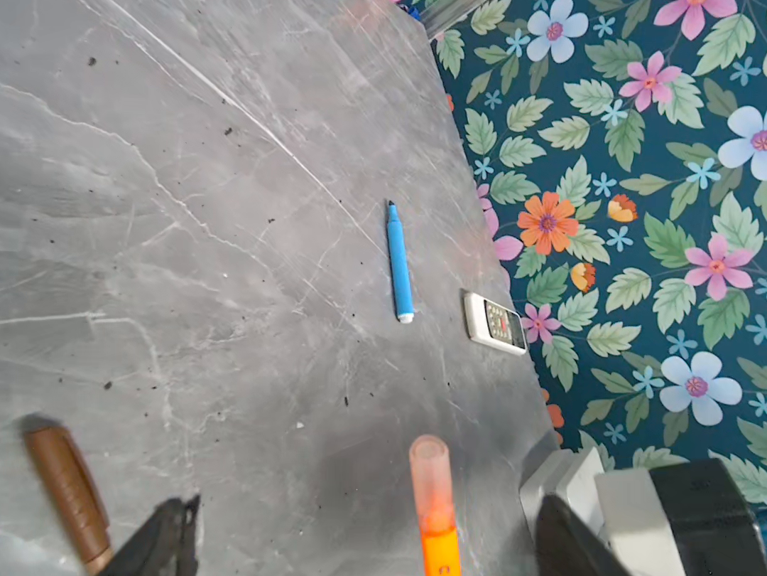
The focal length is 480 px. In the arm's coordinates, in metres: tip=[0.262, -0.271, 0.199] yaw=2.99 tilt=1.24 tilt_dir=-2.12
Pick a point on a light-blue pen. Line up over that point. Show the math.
Light-blue pen: at (392, 225)
Where the gripper would land: (21, 569)
Offset right in the image: about 0.230 m
Offset up in the image: about 0.283 m
Image right, in the arm's axes = (cos(yaw), sin(yaw)) = (cos(2.99), sin(2.99)) = (-0.989, 0.151)
Image up, in the arm's axes = (-sin(yaw), cos(yaw)) = (-0.151, -0.989)
Move = offset right * image right + offset up * image up = 0.230 * (-0.989, 0.151) + 0.283 * (-0.151, -0.989) = (-0.270, -0.245) m
Goal = tip + move = (0.262, -0.271) + (-0.270, -0.245) = (-0.008, -0.516) m
Distance to move = sqrt((-0.270)^2 + (-0.245)^2) = 0.365 m
Lined up before the move (within 0.02 m)? 0.365 >= 0.02, so no
